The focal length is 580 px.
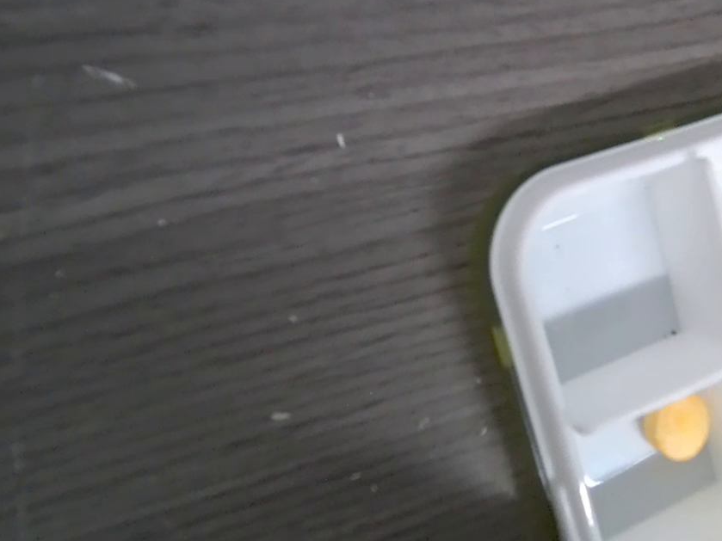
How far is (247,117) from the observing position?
0.286 ft

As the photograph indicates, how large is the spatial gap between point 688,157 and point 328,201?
5.4cm

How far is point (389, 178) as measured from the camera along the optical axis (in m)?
0.089

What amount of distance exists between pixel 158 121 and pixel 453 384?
5.4cm

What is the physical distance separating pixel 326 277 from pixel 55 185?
3.5 cm

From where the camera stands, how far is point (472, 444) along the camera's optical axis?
0.303 ft

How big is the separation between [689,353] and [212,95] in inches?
3.10

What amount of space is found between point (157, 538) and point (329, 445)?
0.025m

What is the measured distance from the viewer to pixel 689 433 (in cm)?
8.4

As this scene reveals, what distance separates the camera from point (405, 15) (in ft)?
0.287

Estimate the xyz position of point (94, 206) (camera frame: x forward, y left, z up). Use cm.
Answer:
(8.7, 3.3, 0.8)

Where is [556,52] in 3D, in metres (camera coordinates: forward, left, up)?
(0.089, -0.032, 0.033)

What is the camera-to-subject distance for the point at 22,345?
0.087m

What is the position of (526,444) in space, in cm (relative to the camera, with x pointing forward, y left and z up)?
(9.3, -2.8, -2.7)

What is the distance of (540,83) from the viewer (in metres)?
0.089

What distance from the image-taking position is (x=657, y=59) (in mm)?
90

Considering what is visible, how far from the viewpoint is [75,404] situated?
0.288 ft
